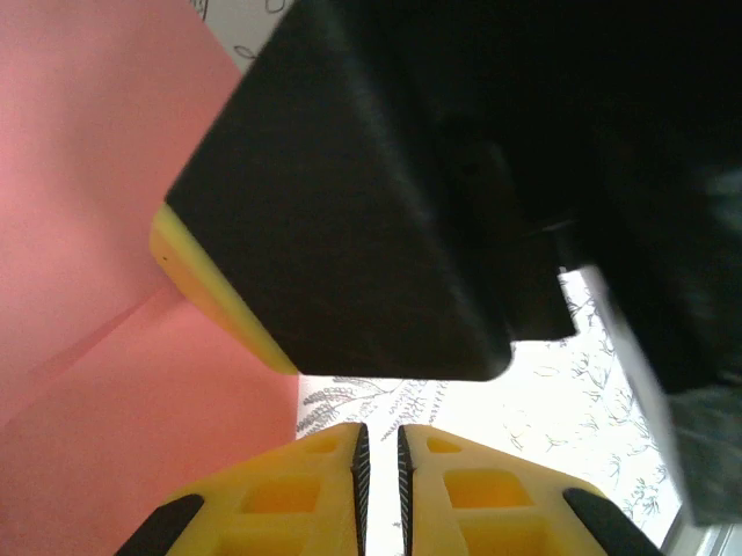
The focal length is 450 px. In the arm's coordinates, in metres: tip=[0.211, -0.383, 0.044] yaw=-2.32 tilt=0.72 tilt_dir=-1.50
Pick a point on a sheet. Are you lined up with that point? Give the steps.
Sheet: pixel (93, 232)
Spot straight below the gripper: (327, 415)
Offset right in the picture ≈ -0.053 m
Offset up in the picture ≈ 0.045 m
Picture right, in the arm's axes = (cos(yaw), sin(yaw)) = (cos(-2.32), sin(-2.32)) = (-0.681, -0.732)
Picture up, in the arm's axes = (-sin(yaw), cos(yaw)) = (0.732, -0.681)
Move = offset right × picture right + offset up × picture up = -0.053 × (-0.681, -0.732) + 0.045 × (0.732, -0.681) = (0.069, 0.008) m
Goal = tip + move = (0.211, -0.383) + (0.069, 0.008) = (0.280, -0.375) m
Length of the move = √(0.069² + 0.008²) = 0.069 m
Lined up (within 0.02 m)? 0.069 ≥ 0.02, so no
